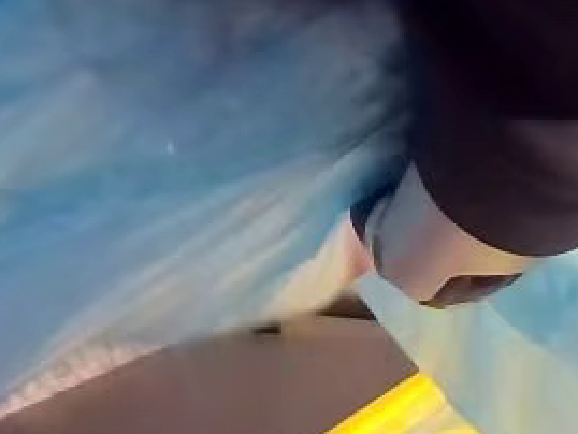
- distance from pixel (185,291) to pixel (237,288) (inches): 0.4
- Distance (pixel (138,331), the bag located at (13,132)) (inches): 2.9
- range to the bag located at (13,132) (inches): 4.8
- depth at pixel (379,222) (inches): 4.6
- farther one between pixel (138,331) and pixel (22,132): pixel (138,331)
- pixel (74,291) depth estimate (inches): 5.3
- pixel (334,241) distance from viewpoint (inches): 5.3
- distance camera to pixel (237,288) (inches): 5.8
